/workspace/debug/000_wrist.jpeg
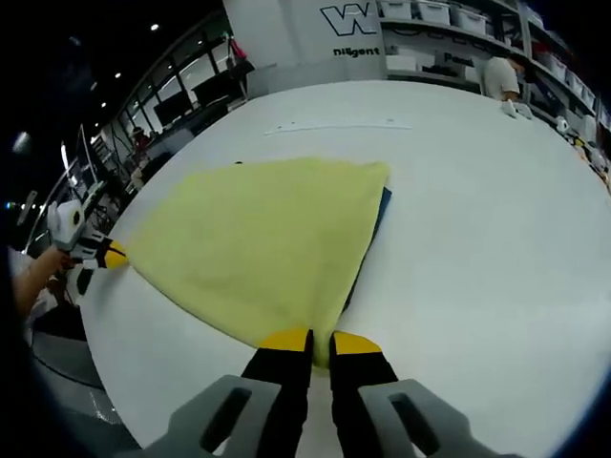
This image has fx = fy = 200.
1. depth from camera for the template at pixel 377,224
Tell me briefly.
I'd estimate 6.5 in.
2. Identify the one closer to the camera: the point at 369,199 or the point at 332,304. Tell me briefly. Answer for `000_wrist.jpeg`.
The point at 332,304 is the nearer one.
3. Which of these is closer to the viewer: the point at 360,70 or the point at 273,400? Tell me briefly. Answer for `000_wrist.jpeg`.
The point at 273,400 is closest.
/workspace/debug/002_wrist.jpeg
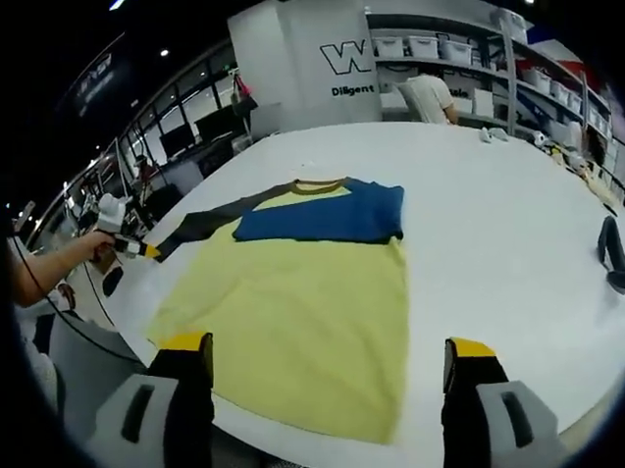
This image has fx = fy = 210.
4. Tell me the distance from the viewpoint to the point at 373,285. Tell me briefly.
Close to 8.9 in.
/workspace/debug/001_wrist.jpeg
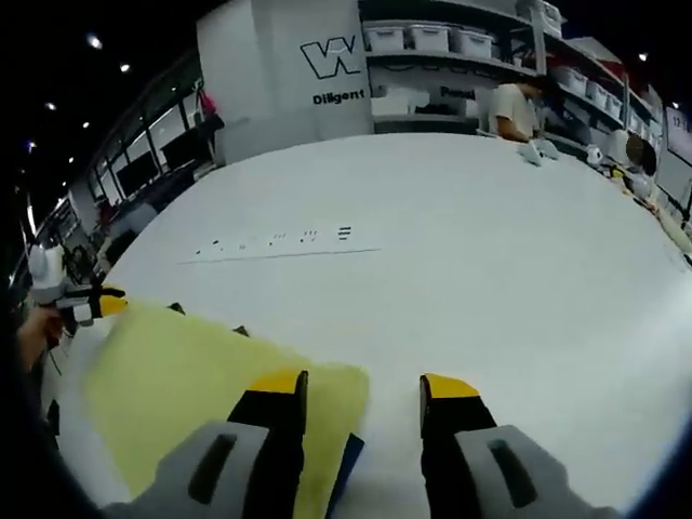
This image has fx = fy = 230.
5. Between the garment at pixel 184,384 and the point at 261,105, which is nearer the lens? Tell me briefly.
The garment at pixel 184,384.
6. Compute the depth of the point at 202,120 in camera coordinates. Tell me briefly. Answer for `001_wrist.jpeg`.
It's about 59.7 in away.
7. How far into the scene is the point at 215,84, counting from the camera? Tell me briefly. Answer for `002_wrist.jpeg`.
Roughly 105.5 in.
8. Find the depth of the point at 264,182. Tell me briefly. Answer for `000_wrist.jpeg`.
It's about 9.0 in away.
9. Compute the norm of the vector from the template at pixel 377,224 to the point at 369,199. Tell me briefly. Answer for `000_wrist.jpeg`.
About 0.9 in.
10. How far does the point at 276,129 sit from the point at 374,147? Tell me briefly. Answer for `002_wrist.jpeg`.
The distance is about 74.8 in.
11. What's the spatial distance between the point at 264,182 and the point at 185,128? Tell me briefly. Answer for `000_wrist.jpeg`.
About 81.1 in.
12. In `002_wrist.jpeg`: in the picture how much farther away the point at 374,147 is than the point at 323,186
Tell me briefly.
6.4 in more distance.
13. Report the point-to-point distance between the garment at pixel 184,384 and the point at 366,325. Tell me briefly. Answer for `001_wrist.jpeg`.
I'd say 6.7 in.
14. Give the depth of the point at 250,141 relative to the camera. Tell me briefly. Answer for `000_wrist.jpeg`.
14.9 in or so.
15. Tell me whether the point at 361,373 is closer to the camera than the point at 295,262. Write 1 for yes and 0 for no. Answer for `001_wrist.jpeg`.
1
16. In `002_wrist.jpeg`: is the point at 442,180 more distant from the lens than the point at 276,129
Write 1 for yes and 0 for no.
0
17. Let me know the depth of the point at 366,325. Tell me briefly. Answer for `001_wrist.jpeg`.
About 6.8 in from the camera.
